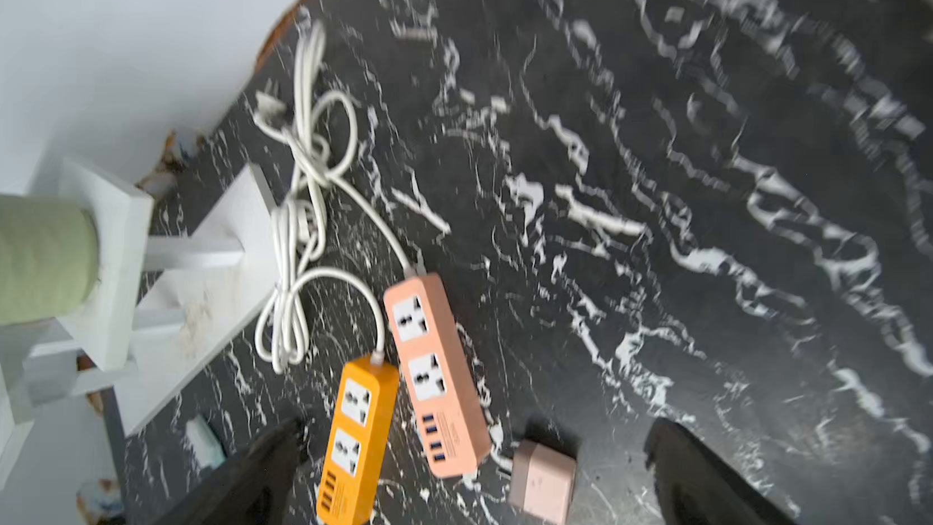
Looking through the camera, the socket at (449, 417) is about 31.9 cm away.
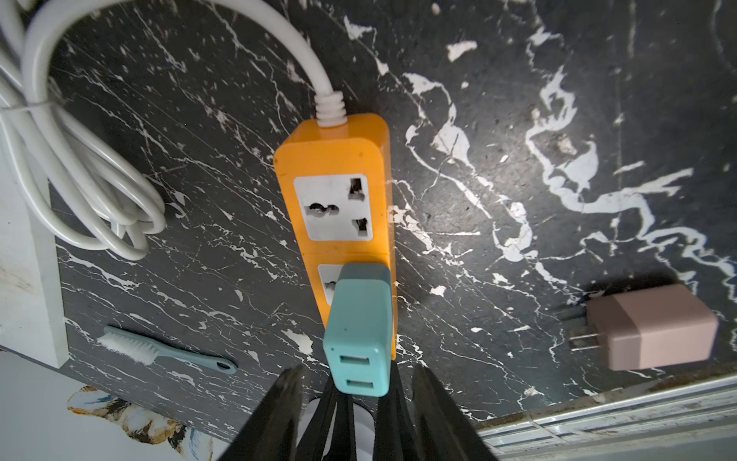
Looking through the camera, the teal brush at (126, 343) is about 29.5 cm away.
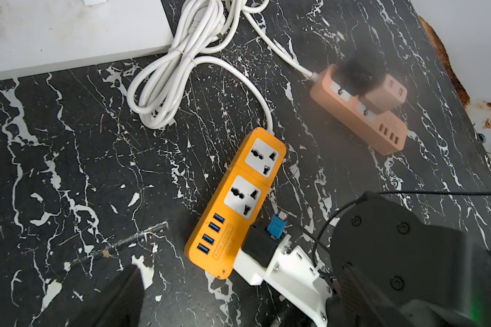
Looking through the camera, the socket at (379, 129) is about 37.2 cm away.
